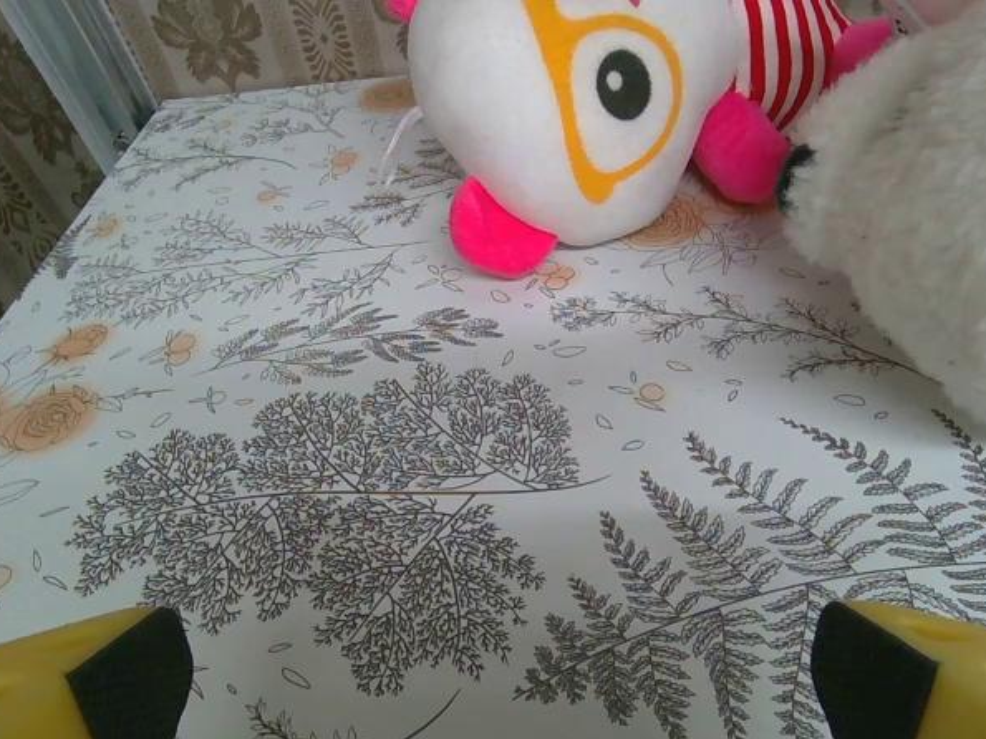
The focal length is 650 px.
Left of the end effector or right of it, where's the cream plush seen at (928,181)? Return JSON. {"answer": "right"}
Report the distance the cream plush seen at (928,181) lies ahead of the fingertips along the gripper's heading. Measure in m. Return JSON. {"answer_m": 0.072}
